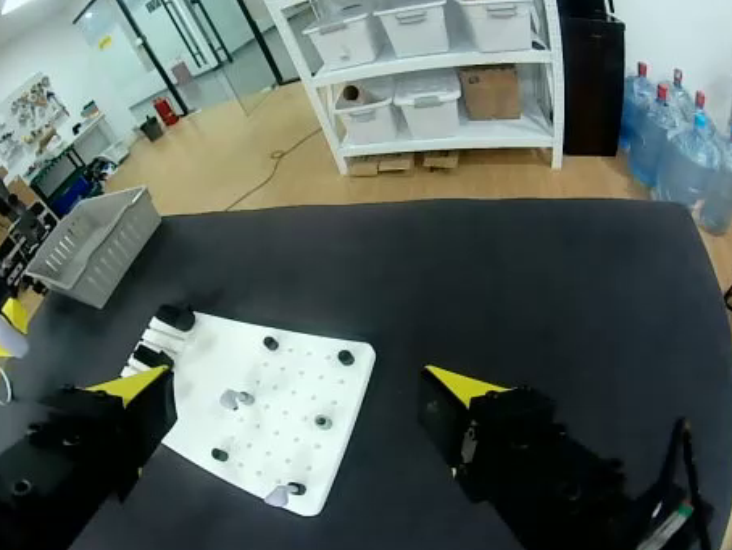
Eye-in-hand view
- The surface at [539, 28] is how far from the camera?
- 111 centimeters
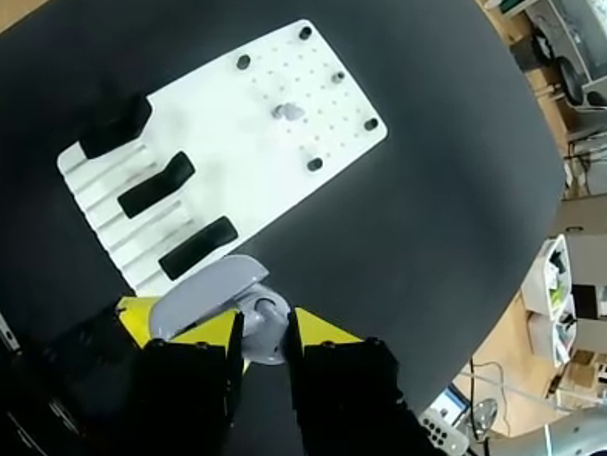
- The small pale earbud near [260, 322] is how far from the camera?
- 11 centimeters
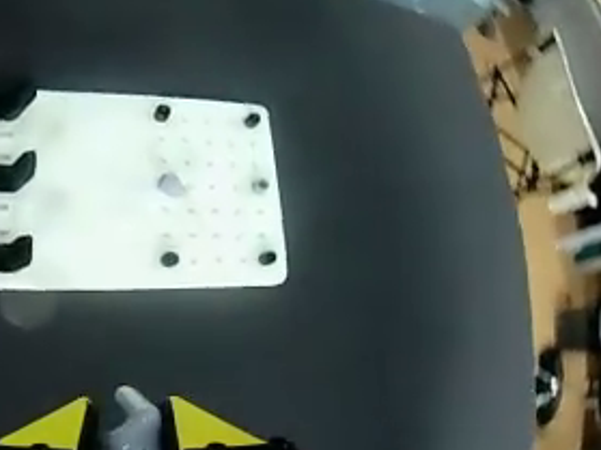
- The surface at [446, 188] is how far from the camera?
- 51 centimeters
